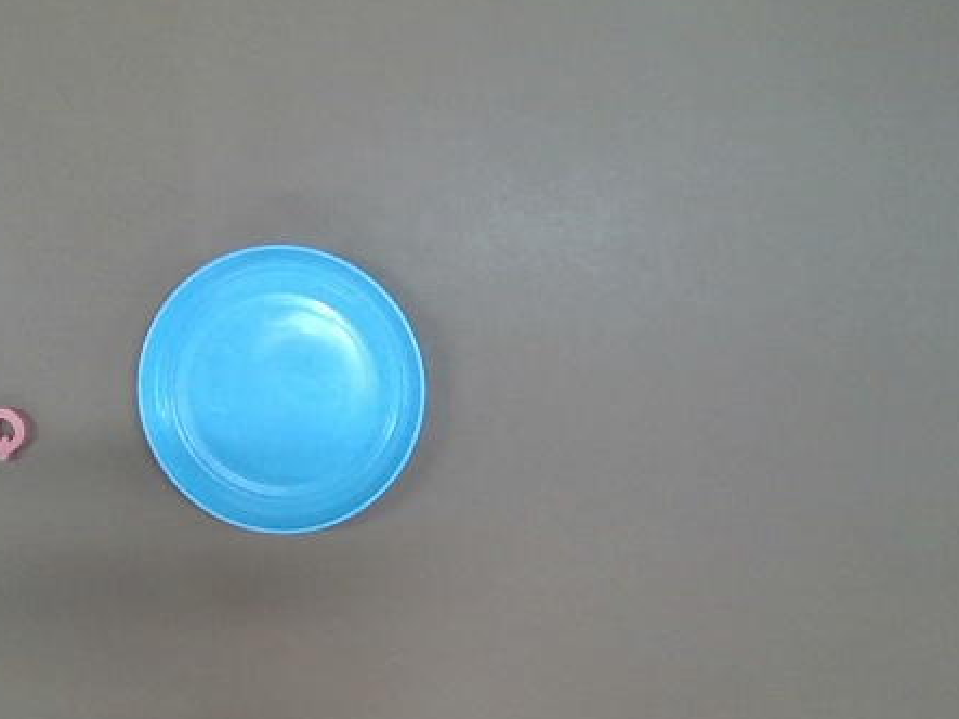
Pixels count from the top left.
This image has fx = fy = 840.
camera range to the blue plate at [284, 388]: 59.6 cm
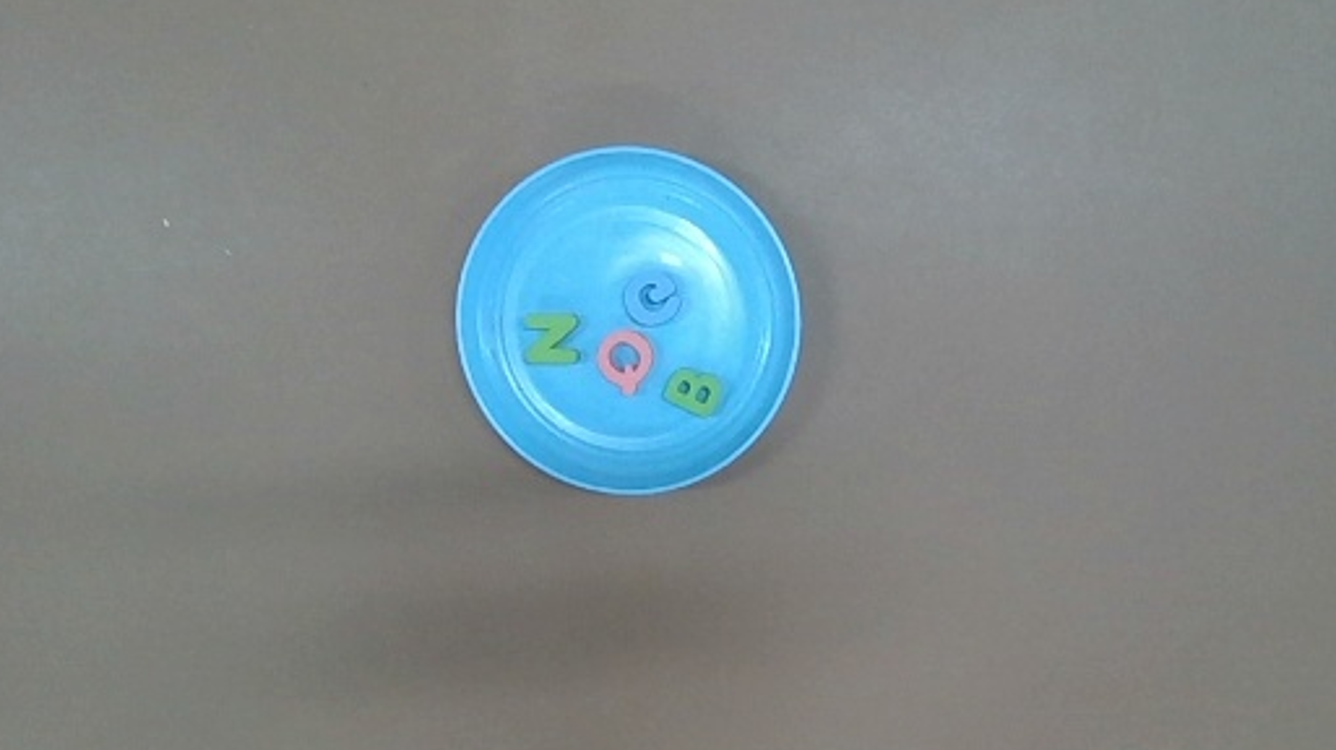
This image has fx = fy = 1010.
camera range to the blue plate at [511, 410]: 59.6 cm
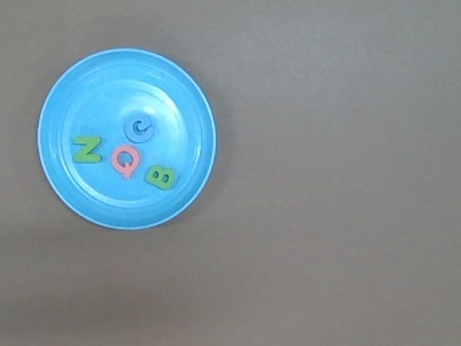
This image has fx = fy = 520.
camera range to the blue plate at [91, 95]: 58.5 cm
